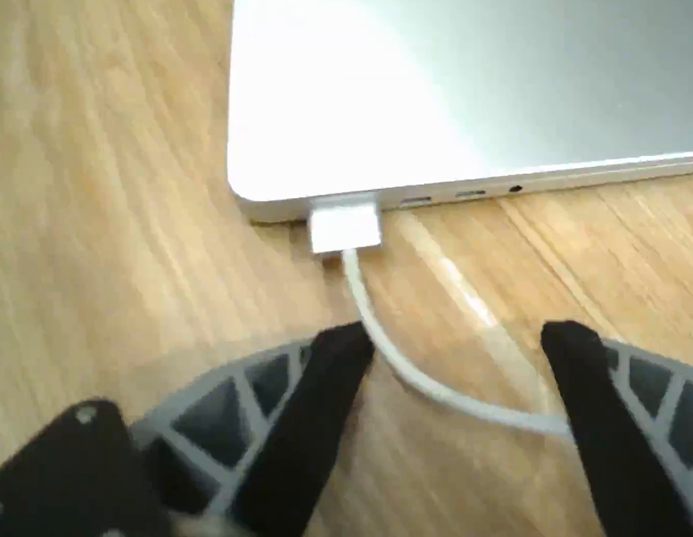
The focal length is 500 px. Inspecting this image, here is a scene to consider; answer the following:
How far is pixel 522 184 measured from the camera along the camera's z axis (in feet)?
0.425

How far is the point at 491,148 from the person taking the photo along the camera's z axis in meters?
0.127

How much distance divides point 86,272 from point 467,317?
9.9cm

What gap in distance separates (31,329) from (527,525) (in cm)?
12.9

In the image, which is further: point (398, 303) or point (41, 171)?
point (41, 171)

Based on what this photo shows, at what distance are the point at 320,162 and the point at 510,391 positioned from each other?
0.074 meters

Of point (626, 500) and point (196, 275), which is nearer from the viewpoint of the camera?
point (626, 500)

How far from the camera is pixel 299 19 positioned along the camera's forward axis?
0.146 m

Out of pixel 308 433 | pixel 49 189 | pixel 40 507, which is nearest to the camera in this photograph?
pixel 40 507

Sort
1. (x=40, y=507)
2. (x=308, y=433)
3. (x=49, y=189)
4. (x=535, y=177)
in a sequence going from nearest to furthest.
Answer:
(x=40, y=507), (x=308, y=433), (x=535, y=177), (x=49, y=189)

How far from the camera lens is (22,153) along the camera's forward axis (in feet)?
0.503

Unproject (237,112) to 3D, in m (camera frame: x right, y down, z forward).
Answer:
(-0.030, -0.040, 0.134)

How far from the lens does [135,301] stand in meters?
0.134

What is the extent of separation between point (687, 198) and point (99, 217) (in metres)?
0.173

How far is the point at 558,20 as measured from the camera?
14.4cm

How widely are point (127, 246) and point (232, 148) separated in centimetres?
3.9

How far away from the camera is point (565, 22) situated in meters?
0.144

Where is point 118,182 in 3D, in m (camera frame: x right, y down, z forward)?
(-0.065, -0.023, 0.148)

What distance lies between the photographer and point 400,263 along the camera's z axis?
0.134m

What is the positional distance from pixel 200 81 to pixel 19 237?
6.9 cm

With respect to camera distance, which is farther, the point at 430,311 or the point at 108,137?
the point at 108,137

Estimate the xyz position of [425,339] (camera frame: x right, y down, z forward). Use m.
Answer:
(0.019, 0.018, 0.126)

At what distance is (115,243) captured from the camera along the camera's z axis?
0.462 feet
